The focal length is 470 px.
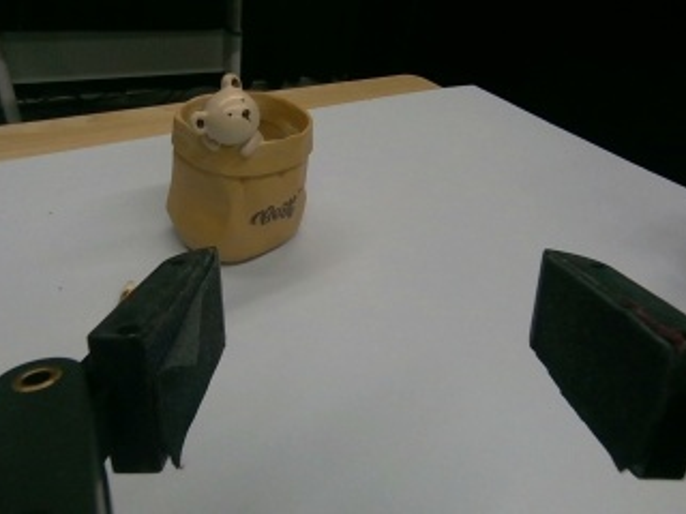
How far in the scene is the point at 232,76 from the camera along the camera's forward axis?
0.22m

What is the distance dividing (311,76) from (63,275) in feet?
7.59

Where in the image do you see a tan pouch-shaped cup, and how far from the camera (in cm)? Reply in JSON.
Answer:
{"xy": [241, 193], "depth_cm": 24.9}

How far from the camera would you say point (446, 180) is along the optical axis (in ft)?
1.34

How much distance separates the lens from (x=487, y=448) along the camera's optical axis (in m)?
0.21

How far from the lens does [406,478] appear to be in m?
0.20

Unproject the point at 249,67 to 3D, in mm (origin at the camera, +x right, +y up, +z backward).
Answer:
(-434, 883, -2151)

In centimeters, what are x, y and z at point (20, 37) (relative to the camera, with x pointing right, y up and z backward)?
(-93.7, 63.8, -132.0)

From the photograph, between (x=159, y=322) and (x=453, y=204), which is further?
(x=453, y=204)

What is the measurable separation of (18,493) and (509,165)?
0.47 meters

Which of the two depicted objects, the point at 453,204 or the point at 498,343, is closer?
the point at 498,343

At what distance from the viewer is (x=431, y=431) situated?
215mm

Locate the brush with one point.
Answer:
[127, 288]

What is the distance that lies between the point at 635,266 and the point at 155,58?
5.368 ft

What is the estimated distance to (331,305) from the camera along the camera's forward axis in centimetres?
26.7

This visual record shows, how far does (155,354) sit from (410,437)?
169 millimetres

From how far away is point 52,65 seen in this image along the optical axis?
4.620 feet

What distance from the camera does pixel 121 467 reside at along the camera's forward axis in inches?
2.76

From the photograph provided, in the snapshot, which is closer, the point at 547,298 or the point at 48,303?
the point at 547,298
